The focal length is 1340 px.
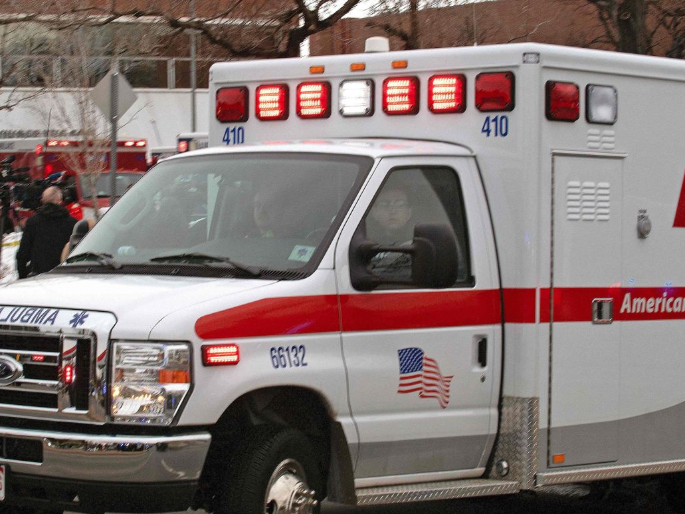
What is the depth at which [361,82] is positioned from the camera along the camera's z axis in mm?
7920

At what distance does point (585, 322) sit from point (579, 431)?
61 centimetres

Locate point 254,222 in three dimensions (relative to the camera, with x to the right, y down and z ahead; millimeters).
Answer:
(-452, -178, 6879)

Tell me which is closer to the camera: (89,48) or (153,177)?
(153,177)

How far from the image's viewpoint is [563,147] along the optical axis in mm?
7443

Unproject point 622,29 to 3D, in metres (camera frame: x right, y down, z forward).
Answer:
(3.35, -2.72, 15.96)

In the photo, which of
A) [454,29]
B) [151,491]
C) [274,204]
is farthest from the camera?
[454,29]

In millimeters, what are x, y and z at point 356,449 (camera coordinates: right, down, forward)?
(69, 950, 6605)

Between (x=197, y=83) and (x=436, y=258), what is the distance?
1838 inches

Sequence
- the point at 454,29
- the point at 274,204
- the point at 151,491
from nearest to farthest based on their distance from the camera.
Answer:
the point at 151,491
the point at 274,204
the point at 454,29

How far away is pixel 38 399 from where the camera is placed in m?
6.11

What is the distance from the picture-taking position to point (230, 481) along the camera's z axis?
6.12 metres

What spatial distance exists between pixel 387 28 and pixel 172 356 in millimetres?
13569

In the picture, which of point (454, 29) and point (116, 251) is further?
point (454, 29)

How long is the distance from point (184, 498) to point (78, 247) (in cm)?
190

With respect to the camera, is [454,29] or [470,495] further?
[454,29]

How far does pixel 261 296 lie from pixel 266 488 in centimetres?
89

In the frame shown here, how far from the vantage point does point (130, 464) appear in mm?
5851

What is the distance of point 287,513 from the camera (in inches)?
249

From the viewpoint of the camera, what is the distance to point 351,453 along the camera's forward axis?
21.6 ft

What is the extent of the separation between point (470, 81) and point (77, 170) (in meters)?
28.9

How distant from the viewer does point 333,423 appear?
6.52 meters

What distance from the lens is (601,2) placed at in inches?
655
